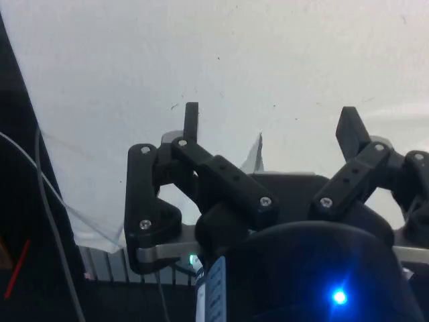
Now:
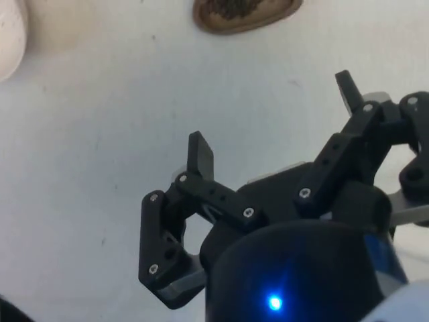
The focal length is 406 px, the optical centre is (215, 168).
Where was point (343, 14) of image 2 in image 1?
out of view
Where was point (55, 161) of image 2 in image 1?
[185, 16]
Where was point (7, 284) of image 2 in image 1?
[55, 125]
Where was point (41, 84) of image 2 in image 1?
out of view
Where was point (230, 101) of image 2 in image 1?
[353, 15]
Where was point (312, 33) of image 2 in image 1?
out of view
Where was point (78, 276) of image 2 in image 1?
[128, 137]
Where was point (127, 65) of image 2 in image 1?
out of view
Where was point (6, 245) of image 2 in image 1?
[84, 84]
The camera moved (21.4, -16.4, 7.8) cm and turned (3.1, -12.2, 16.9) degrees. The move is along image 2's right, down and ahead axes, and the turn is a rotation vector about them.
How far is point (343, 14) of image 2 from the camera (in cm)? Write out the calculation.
Same point in image 1: out of view, so can't triangulate
Estimated depth ≈ 37.1 cm
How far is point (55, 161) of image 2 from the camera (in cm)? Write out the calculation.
Same point in image 1: (185, 16)
Lens distortion: small
Without the rotation = (185, 16) rotated by (-3.1, 12.2, -16.9) degrees = (231, 43)
Parallax in x = 231 − 55 = 176 px
Pixels from centre = 231 − 215 = 16 px
Depth = (focal length × move right − pixels from centre × move ahead) / parallax = (406 × 21.4 − 16 × 7.8) / 176 = (8688.4 − 124.8) / 176 = 8563.6 / 176 = 48.7 cm
